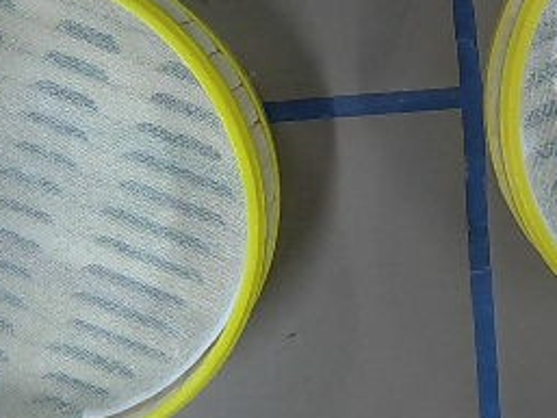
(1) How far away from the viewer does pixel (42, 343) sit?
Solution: Seen from the camera, pixel (42, 343) lies at a depth of 0.475 meters.
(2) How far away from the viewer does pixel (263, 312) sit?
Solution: Seen from the camera, pixel (263, 312) lies at a depth of 0.491 meters.
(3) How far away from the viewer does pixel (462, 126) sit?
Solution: Seen from the camera, pixel (462, 126) lies at a depth of 0.467 meters.
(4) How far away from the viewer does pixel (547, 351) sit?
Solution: Seen from the camera, pixel (547, 351) lies at a depth of 0.483 meters.
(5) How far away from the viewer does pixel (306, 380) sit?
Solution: Seen from the camera, pixel (306, 380) lies at a depth of 0.496 meters.
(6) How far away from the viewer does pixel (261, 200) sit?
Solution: Seen from the camera, pixel (261, 200) lies at a depth of 0.422 meters.
